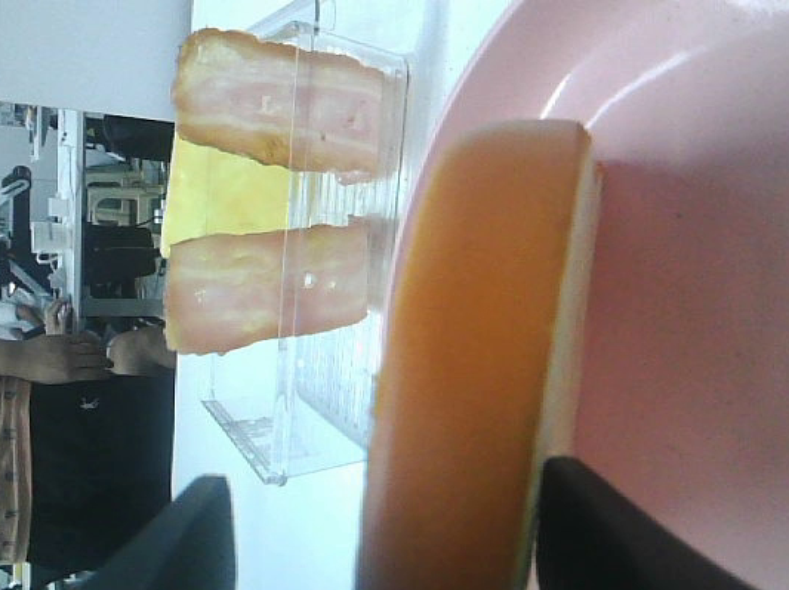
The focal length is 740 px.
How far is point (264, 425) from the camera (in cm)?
37.3
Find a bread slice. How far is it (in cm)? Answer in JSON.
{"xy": [478, 383], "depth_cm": 10.0}
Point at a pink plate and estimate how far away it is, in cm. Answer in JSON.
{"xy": [708, 102], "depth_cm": 16.7}
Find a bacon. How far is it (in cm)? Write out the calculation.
Position in the image: (242, 89)
Edges: (267, 162), (294, 45)
Apparent size = √((294 − 267)² + (162 − 45)²) = 120 px
Real size ≈ 4.4 cm
Depth = focal length × real size / apparent size = 740 × 4.4 / 120 = 27.1 cm
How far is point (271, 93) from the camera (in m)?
0.274
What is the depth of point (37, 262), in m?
2.251
